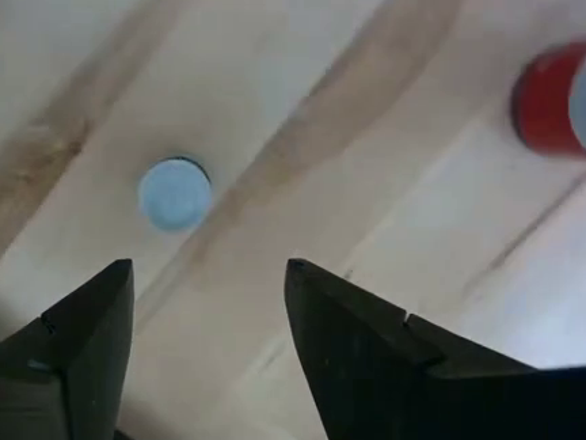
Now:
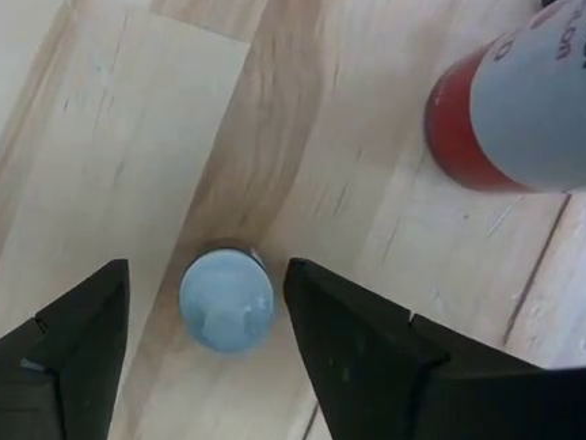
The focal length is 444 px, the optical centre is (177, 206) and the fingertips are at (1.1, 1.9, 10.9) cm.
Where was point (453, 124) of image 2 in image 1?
[549, 93]
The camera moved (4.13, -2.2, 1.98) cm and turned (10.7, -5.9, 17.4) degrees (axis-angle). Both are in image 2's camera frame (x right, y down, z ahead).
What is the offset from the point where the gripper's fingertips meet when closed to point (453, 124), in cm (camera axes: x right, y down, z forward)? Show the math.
In image 1: (549, 93)
Lens distortion: small
With the camera's turn undone = (549, 93) rotated by (-10.7, 5.9, -17.4) degrees = (568, 55)
Shift in x = 568 - 453 = 115 px
Pixels from centre = 568 - 177 = 391 px
Depth = (focal length * move right - pixels from centre * move ahead) / shift = (444 * 4.13 - 391 * 1.98) / 115 = (1833.72 - 774.18) / 115 = 1059.54 / 115 = 9.2 cm
Right of the camera = (x - centre x) * depth / focal length = (453 - 177) * 9.2 / 444 = 5.7 cm
Down from the camera = (y - centre y) * depth / focal length = (124 - 206) * 9.2 / 444 = -1.7 cm
From the fingertips = (right, down, depth) - fingertips = (5.7, -1.7, 9.2) - (1.1, 1.9, 10.9) = (4.6, -3.6, -1.7) cm
Between the fingers? no
